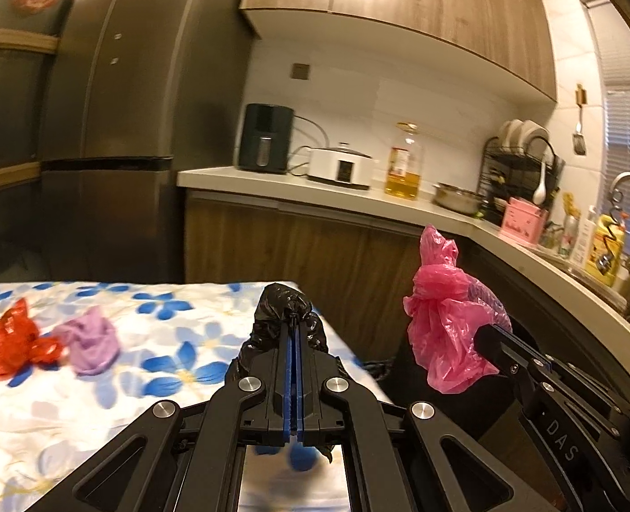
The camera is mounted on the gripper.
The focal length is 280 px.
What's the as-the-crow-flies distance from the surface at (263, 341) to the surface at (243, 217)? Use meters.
About 0.790m, straight-line.
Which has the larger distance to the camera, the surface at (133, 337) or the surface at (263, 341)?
The surface at (133, 337) is deeper.
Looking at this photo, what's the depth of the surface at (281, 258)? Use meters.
It's roughly 0.897m from the lens.
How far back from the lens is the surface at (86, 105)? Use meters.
That's 0.587m.
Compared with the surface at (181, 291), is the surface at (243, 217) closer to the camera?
nope
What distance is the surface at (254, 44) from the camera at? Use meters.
The surface at (254, 44) sits about 1.109m away.
